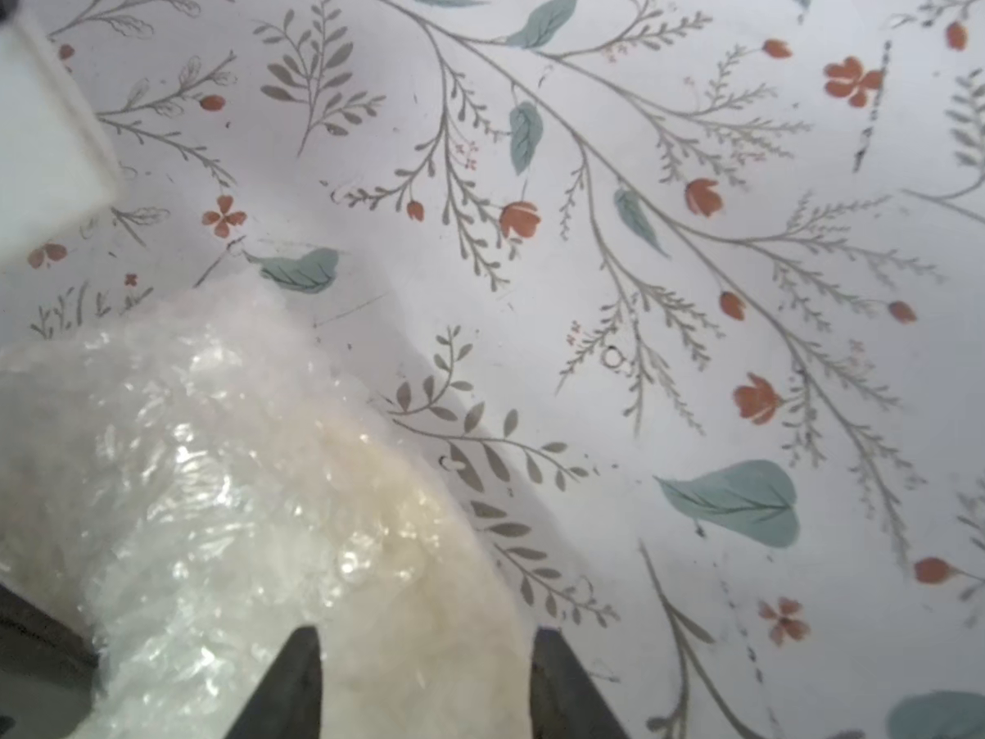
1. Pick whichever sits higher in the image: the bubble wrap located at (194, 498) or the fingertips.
the bubble wrap located at (194, 498)
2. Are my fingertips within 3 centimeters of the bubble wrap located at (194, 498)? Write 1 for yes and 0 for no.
0
